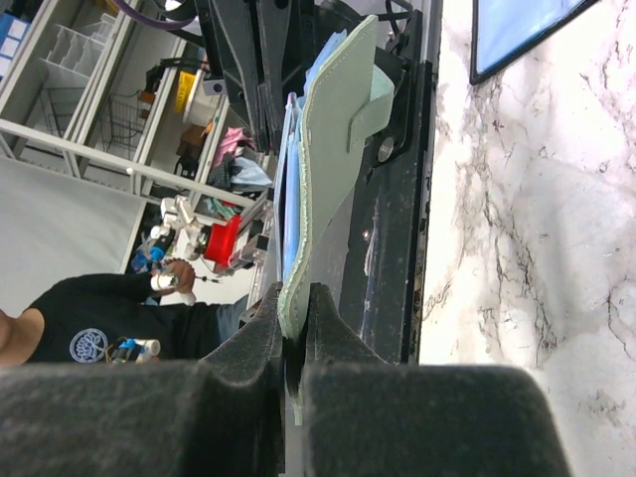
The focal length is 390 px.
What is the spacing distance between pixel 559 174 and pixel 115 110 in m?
2.40

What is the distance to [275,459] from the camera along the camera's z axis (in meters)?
0.07

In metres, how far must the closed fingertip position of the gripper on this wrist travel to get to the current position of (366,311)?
0.27

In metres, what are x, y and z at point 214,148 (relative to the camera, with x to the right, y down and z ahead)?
(-0.604, -0.524, 2.194)

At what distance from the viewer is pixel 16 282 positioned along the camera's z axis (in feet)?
7.12

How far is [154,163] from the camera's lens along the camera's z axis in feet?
7.44

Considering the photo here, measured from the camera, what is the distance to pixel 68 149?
1863 mm

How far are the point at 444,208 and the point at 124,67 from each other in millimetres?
2419

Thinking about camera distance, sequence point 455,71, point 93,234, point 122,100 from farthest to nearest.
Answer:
point 93,234 → point 122,100 → point 455,71

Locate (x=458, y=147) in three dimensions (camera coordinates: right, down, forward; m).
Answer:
(0.121, -0.083, 0.341)

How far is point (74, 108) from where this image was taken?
2066 millimetres

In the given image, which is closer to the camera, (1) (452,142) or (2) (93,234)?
(1) (452,142)

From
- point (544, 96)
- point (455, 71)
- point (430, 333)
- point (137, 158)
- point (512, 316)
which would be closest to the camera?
point (512, 316)

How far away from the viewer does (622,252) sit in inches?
7.67

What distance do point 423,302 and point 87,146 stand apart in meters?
2.16

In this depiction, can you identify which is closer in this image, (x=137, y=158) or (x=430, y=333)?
(x=430, y=333)

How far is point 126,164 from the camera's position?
192.5 cm

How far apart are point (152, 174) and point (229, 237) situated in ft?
3.67

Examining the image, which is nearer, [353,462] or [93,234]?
[353,462]

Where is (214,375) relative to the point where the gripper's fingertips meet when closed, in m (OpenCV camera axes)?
(-0.005, -0.006, -0.109)

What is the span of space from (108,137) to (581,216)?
2476mm

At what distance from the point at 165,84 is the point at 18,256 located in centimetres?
129.0

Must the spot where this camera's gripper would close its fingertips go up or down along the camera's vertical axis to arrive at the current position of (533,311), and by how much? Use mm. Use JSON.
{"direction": "down", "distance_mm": 23}

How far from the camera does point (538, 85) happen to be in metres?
0.28

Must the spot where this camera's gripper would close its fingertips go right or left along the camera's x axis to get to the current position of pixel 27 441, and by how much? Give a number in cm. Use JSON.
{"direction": "left", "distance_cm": 1.7}

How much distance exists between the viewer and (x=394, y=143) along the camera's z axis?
434mm

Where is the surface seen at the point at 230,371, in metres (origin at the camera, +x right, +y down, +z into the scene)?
(-0.017, 0.024, 0.071)
